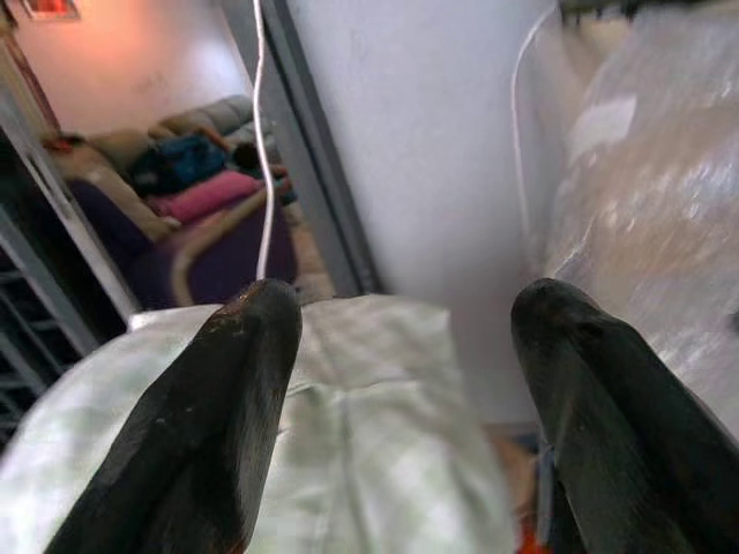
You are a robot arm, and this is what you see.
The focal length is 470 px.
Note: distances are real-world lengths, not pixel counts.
Operator: What is the distance between pixel <580, 195> and pixel <512, 124>, measured point to point?
Robot: 52.4cm
Operator: Is pixel <408, 407> less than 19cm away from where the picture was taken? Return a boolean.
Robot: false
Operator: Camera-to-pixel <81, 401> range?
Robot: 25.3cm
Operator: how far is pixel <81, 401> from pixel <456, 383> in real life
Robot: 23.4cm
Operator: What is the true 3D distance from pixel <685, 115> to pixel <457, 536>?
Robot: 24.4cm
Operator: Say the depth of pixel <580, 195>.
Robot: 26.3cm
Operator: Estimate the camera's range to pixel <512, 124>.
Robot: 73.9cm
Operator: What distance separates pixel <685, 115> from the camera?
Robot: 24.4cm
